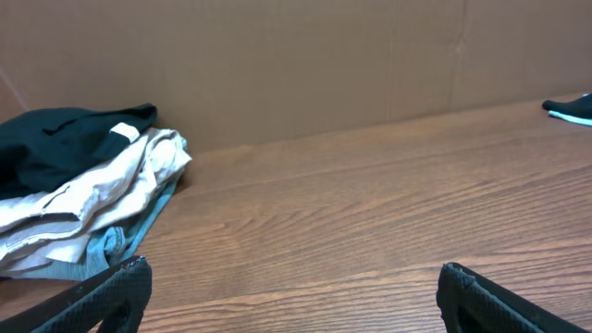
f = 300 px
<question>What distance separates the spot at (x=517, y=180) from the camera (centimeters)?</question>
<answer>around 40.7 cm</answer>
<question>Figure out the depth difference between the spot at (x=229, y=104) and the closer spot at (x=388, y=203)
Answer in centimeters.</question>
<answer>around 17.7 cm</answer>
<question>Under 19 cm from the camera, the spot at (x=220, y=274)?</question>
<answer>no</answer>
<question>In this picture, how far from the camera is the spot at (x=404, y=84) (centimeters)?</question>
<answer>around 59.8 cm</answer>
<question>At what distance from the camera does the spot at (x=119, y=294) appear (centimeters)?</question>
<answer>around 7.9 cm</answer>
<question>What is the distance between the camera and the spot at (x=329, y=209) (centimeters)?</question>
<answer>around 40.3 cm</answer>
